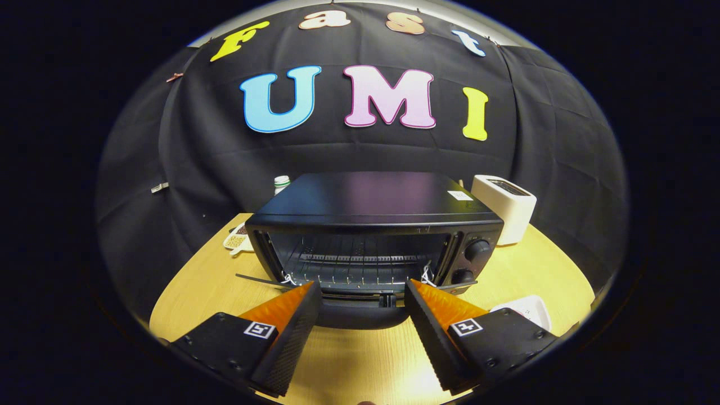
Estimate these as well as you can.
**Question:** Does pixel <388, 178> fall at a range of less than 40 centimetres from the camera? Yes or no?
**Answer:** yes

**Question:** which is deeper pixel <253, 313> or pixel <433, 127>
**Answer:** pixel <433, 127>

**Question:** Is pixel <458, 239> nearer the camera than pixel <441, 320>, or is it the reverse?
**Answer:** pixel <441, 320>

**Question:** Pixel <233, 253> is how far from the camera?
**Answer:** 36.9 centimetres

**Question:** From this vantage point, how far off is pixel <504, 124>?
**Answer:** 65.3 centimetres

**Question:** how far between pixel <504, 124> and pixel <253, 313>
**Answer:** 115.2 centimetres

